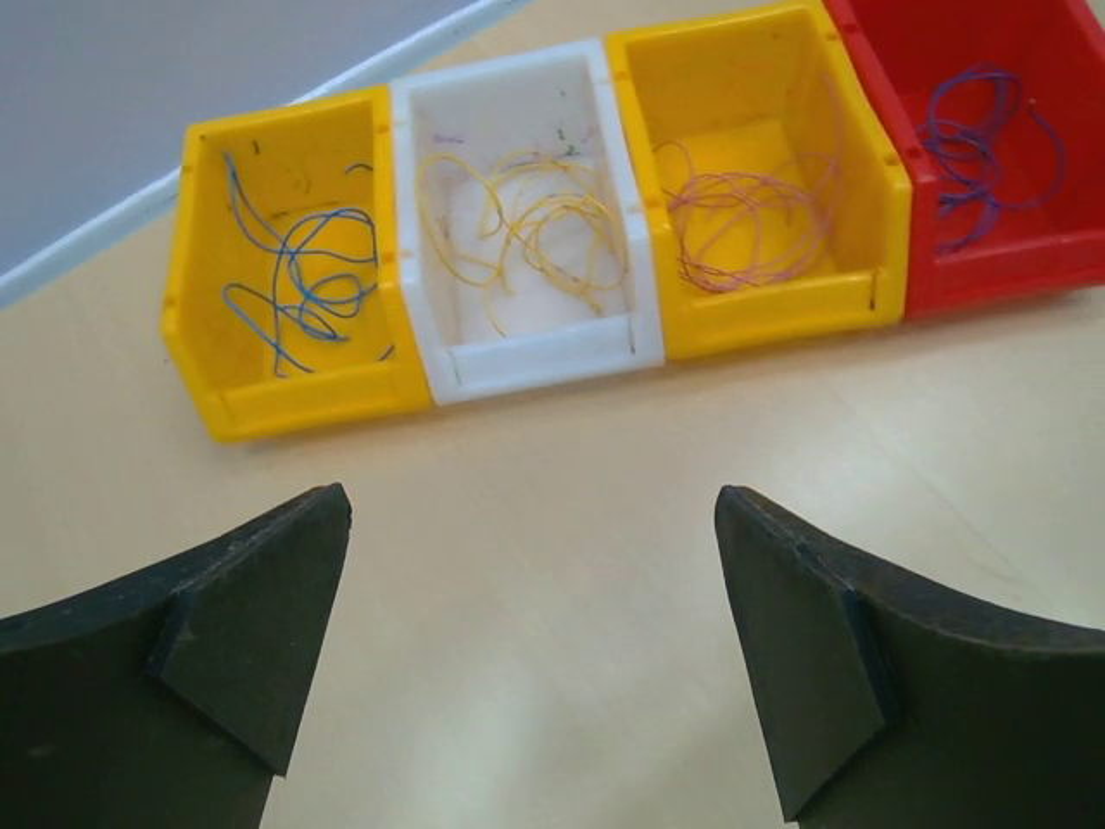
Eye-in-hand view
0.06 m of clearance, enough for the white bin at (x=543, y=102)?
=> No
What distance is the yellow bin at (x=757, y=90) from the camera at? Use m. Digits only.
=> 0.400
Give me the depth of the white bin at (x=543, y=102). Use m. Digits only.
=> 0.389
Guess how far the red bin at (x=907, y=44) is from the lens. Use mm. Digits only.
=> 378
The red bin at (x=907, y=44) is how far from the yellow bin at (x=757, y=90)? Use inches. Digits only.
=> 3.3
